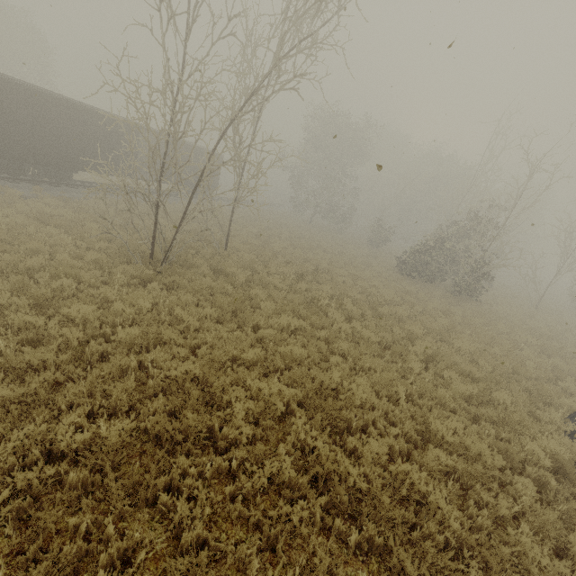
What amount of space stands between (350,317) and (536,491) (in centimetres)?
666

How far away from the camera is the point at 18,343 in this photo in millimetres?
5645

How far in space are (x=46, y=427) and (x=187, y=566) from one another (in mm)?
2559

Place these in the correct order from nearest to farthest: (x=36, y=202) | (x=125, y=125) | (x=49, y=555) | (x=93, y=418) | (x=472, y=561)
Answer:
(x=49, y=555), (x=472, y=561), (x=93, y=418), (x=36, y=202), (x=125, y=125)

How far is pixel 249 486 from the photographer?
408cm

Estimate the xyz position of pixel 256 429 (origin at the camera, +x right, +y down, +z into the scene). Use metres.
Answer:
(-0.58, 2.58, 5.25)

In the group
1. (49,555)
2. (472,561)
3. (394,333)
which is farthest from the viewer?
(394,333)

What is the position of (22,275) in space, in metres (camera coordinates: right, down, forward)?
(-6.50, -0.30, 7.04)

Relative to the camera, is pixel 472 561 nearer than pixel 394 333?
Yes

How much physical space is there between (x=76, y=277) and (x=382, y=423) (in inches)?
350

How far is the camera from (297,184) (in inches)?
1377

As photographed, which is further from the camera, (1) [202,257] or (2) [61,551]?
(1) [202,257]

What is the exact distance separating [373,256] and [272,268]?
48.7 feet

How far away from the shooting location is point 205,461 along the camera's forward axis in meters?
4.27

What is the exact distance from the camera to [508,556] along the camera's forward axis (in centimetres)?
406

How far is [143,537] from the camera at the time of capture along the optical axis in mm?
3488

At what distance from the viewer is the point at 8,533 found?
3055 mm

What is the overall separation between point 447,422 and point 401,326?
5670 mm

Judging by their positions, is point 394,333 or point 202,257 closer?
point 394,333

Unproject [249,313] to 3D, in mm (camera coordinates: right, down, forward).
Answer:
(-1229, 824, 9250)

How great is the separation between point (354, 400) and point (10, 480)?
220 inches

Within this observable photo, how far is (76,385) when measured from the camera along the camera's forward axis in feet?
16.1
